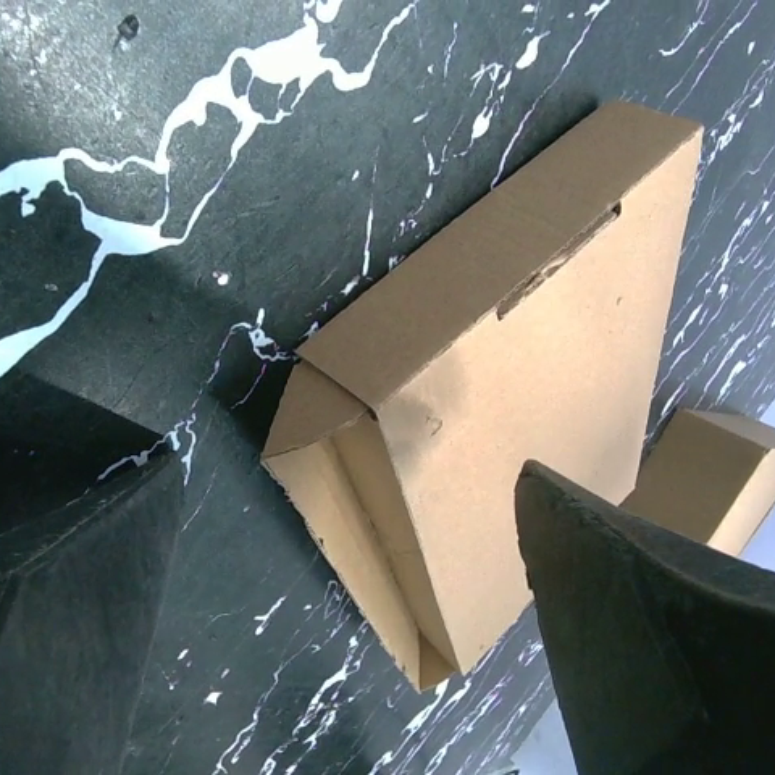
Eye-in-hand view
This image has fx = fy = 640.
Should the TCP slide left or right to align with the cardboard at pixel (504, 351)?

Right

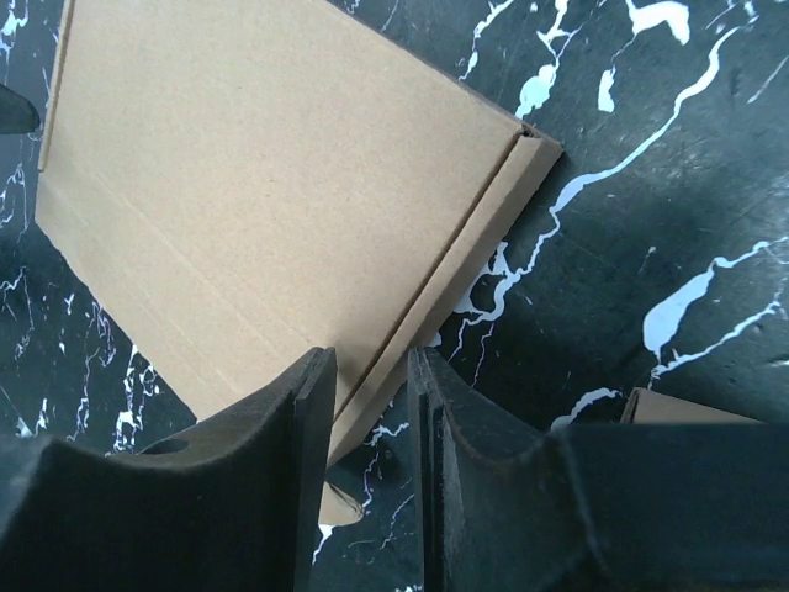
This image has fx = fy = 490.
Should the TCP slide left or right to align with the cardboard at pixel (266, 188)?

Left

